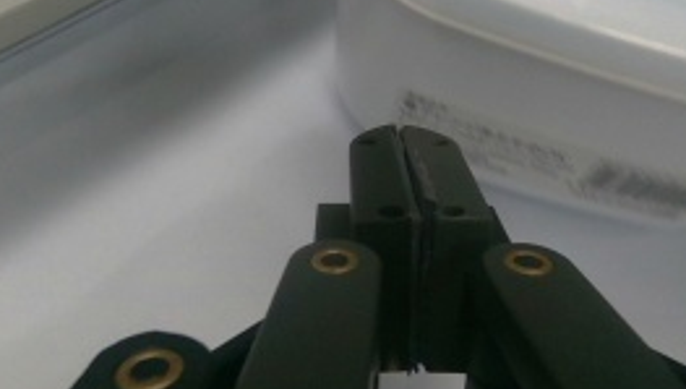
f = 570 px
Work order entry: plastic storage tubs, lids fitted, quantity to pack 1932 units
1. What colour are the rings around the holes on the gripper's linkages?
Gold
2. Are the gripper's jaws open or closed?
Closed
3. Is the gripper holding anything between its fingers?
No, the gripper doesn't appear to be holding anything.
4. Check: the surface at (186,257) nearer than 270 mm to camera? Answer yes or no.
Yes.
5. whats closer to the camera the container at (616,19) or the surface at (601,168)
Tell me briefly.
The container at (616,19), I think.
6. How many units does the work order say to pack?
1932 units
